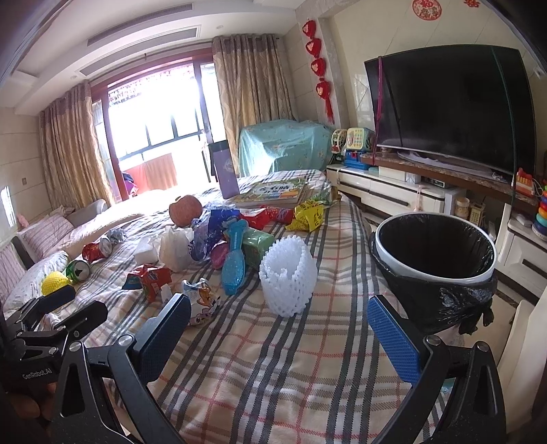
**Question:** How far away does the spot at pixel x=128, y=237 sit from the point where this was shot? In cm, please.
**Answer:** 50.3 centimetres

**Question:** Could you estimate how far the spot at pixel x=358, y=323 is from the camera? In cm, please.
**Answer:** 18.6 centimetres

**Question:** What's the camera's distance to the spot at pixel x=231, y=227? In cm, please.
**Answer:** 30.5 centimetres

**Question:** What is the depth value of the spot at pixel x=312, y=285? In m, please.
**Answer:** 0.222 metres

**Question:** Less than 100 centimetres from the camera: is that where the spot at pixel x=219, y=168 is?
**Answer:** yes

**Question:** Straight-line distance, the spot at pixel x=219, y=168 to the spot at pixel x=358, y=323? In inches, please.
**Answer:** 23.6 inches

